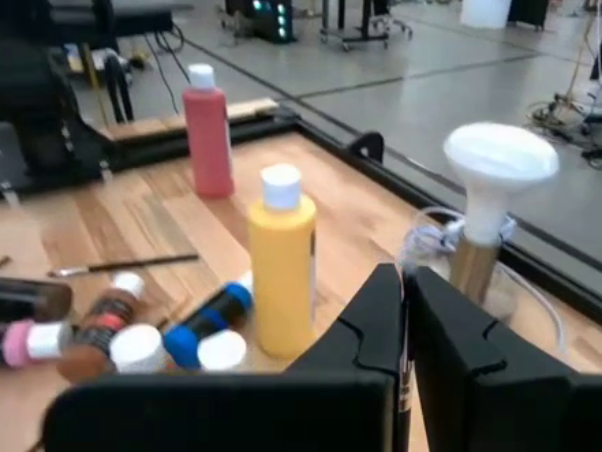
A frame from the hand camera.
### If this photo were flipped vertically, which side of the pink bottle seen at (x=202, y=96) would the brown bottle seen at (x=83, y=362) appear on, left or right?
left

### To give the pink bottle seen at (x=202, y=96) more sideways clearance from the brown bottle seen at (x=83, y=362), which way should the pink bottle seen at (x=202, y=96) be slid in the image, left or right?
right

